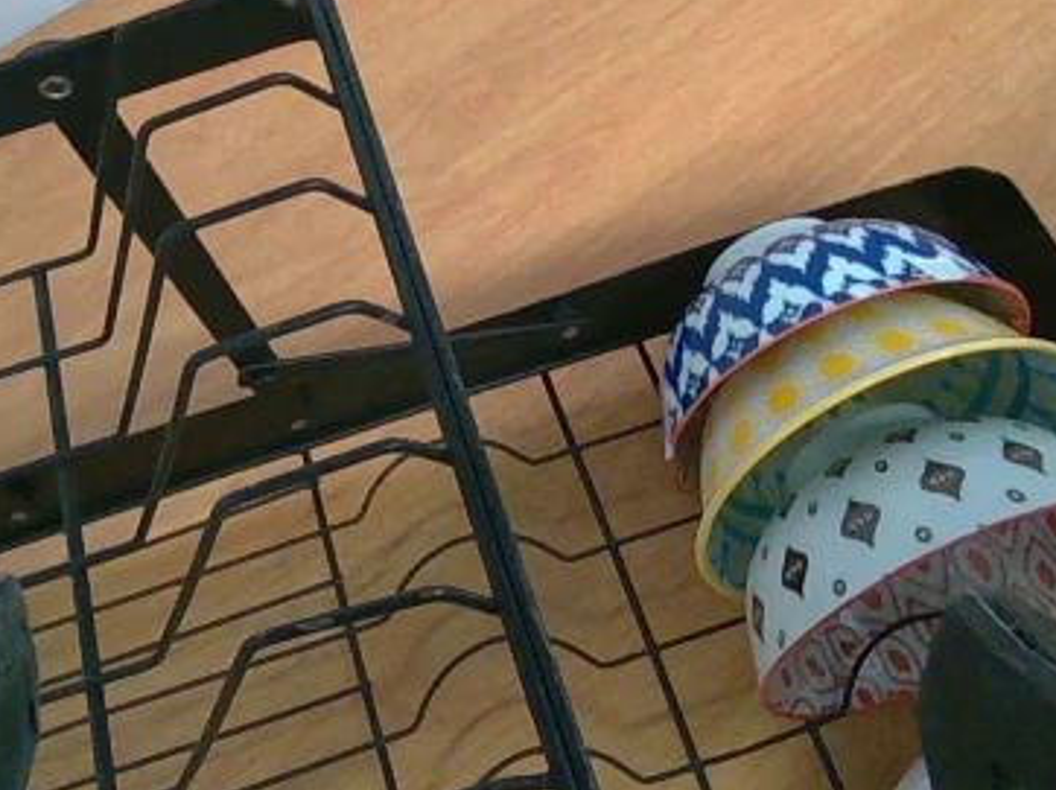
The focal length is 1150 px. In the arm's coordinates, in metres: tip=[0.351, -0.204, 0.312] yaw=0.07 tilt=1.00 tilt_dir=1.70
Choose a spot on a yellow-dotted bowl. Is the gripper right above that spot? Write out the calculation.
Yellow-dotted bowl: at (908, 345)
Where the gripper would land: (517, 747)
Gap right in the image ≈ 0.096 m
Gap up in the image ≈ 0.114 m
Image right, in the arm's axes = (cos(yaw), sin(yaw)) = (cos(0.07), sin(0.07)) = (0.998, 0.070)
Image up, in the arm's axes = (-sin(yaw), cos(yaw)) = (-0.070, 0.998)
Move = gap right × image right + gap up × image up = 0.096 × (0.998, 0.070) + 0.114 × (-0.070, 0.998) = (0.088, 0.120) m
Target = tip + move = (0.351, -0.204) + (0.088, 0.120) = (0.439, -0.084) m
Length of the move = √(0.088² + 0.120²) = 0.149 m
Lined up (within 0.02 m)? 0.149 ≥ 0.02, so no
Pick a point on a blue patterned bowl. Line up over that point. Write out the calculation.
Blue patterned bowl: at (812, 272)
Where the gripper would land: (517, 747)
Gap right in the image ≈ 0.075 m
Gap up in the image ≈ 0.138 m
Image right, in the arm's axes = (cos(yaw), sin(yaw)) = (cos(0.07), sin(0.07)) = (0.998, 0.070)
Image up, in the arm's axes = (-sin(yaw), cos(yaw)) = (-0.070, 0.998)
Move = gap right × image right + gap up × image up = 0.075 × (0.998, 0.070) + 0.138 × (-0.070, 0.998) = (0.065, 0.143) m
Target = tip + move = (0.351, -0.204) + (0.065, 0.143) = (0.416, -0.061) m
Length of the move = √(0.065² + 0.143²) = 0.157 m
Lined up before moving (within 0.02 m)? 0.157 ≥ 0.02, so no
